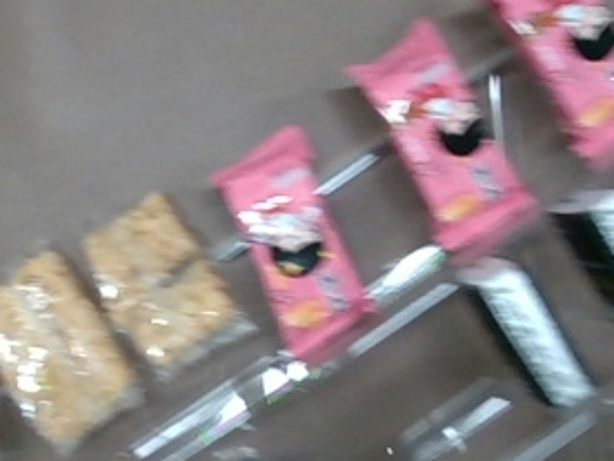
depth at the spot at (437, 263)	56 cm
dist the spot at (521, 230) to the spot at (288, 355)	16 cm
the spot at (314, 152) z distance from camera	56 cm
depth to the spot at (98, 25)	55 cm
